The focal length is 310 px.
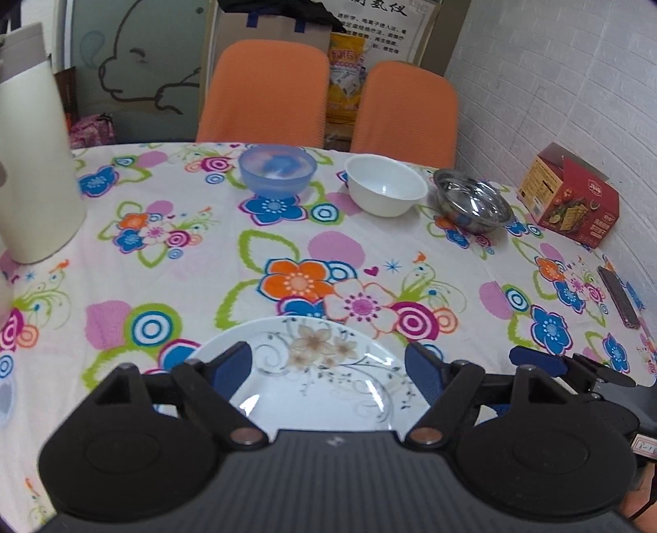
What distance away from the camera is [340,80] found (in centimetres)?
105.2

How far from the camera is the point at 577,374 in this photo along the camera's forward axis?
184 millimetres

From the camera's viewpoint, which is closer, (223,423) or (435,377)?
(223,423)

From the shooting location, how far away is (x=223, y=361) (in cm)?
10.5

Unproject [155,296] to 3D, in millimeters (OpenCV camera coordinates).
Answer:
(-166, 22, 241)

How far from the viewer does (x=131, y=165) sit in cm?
36.5

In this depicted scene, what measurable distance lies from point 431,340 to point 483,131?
40.10 inches

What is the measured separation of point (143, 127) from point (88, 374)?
1468mm

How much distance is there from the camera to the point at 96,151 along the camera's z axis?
1.232 ft

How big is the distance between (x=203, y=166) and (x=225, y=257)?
0.610ft

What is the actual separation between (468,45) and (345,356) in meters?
1.399

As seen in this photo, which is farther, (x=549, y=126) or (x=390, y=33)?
(x=390, y=33)

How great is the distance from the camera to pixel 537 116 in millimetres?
707

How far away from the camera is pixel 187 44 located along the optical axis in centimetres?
92.5

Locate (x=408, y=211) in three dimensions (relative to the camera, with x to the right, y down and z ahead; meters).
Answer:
(0.098, -0.087, 0.421)

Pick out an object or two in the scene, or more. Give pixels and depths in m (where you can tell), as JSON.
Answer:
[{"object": "white bowl", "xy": [386, 185], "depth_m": 0.435}, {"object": "table", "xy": [123, 254], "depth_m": 0.261}, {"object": "dark flat phone", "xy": [620, 295]}, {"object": "floral plate", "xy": [325, 369], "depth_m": 0.215}, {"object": "translucent blue bowl", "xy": [277, 168], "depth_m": 0.390}, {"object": "cream-coloured thermos jug", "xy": [29, 164]}]

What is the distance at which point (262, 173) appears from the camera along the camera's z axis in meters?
0.380

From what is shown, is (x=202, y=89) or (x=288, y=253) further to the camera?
(x=202, y=89)
